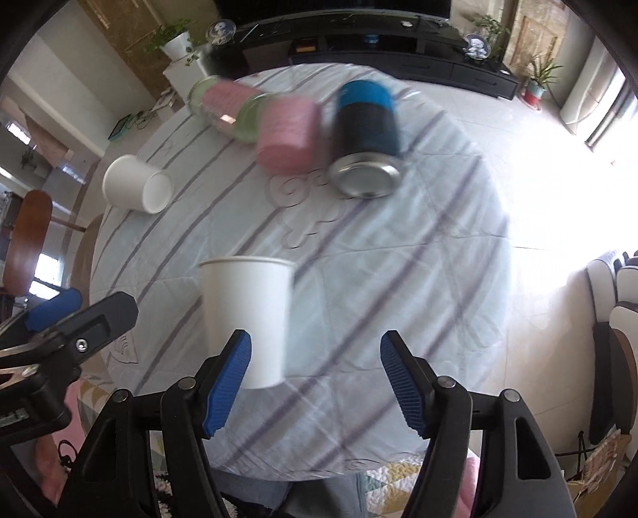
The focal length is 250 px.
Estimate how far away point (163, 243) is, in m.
0.244
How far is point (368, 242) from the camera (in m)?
0.205
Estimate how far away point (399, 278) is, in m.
0.193
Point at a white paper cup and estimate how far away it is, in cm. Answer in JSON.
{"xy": [249, 319], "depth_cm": 15.2}
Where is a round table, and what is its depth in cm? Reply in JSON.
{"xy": [418, 279], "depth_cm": 18.9}
